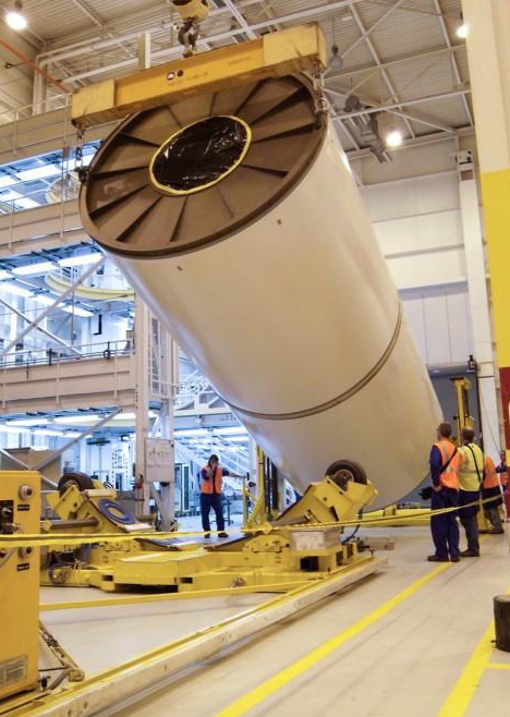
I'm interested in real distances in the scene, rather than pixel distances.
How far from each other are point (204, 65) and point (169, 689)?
12.9ft

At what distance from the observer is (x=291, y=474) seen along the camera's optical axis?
6.46 meters

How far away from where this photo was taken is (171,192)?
180 inches

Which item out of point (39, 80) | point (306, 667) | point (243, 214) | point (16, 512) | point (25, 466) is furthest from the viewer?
point (39, 80)

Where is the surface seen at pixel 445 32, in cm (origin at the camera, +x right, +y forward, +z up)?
(385, 1337, 660)

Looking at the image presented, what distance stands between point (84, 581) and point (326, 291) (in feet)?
10.3

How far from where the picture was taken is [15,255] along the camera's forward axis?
40.3 feet

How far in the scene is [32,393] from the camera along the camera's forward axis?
1241 centimetres

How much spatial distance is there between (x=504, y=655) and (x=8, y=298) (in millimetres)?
20042

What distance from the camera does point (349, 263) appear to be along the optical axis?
4.59 m

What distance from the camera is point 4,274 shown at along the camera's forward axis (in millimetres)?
13512

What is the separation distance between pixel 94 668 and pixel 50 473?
9794mm

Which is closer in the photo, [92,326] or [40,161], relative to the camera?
[40,161]

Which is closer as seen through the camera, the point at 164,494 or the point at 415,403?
the point at 415,403

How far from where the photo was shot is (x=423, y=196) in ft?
55.1

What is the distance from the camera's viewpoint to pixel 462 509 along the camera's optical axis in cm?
664

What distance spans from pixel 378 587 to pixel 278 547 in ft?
2.75

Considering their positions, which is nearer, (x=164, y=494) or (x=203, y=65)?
(x=203, y=65)

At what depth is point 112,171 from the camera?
4962 mm

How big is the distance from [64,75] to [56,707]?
580 inches

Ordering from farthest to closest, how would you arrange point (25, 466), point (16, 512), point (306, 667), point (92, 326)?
1. point (92, 326)
2. point (25, 466)
3. point (306, 667)
4. point (16, 512)

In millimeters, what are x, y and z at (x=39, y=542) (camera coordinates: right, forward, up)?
(-750, 2316, -640)

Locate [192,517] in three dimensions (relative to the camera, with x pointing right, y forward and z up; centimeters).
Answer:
(-198, 2100, -501)
